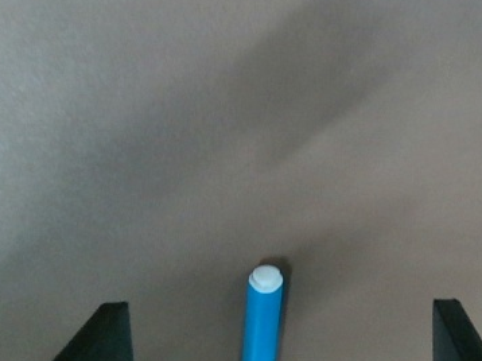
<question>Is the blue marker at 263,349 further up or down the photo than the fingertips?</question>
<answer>down</answer>
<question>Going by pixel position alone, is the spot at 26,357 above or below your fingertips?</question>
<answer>below</answer>
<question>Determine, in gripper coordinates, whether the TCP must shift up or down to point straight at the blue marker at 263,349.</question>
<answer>down</answer>
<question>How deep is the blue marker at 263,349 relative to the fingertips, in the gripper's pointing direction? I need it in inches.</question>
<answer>2.6 in</answer>
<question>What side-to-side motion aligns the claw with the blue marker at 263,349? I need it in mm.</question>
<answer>13 mm to the left</answer>
